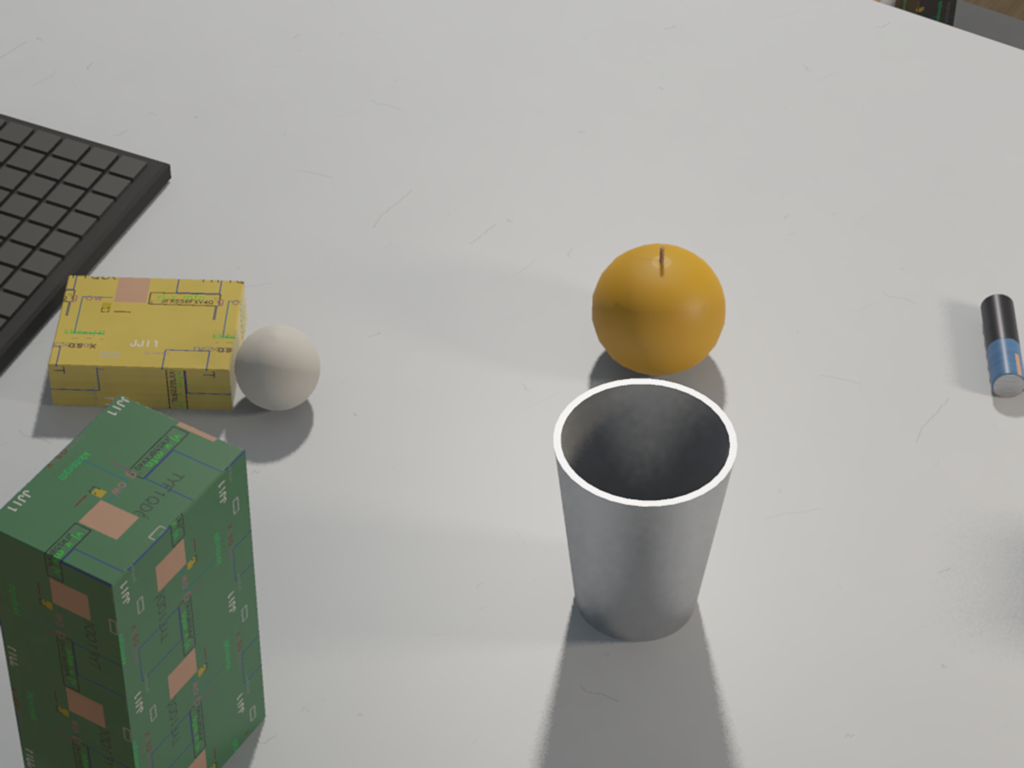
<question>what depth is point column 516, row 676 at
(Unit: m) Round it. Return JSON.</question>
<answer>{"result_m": 1.3}</answer>
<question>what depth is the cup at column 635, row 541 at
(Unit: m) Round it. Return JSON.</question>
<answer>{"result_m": 1.3}</answer>
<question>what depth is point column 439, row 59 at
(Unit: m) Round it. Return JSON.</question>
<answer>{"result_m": 1.7}</answer>
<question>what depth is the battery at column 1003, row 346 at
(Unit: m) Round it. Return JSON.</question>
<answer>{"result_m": 1.5}</answer>
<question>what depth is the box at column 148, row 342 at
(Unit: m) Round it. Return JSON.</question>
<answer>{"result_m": 1.4}</answer>
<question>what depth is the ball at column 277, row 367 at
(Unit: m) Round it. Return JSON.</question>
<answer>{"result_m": 1.4}</answer>
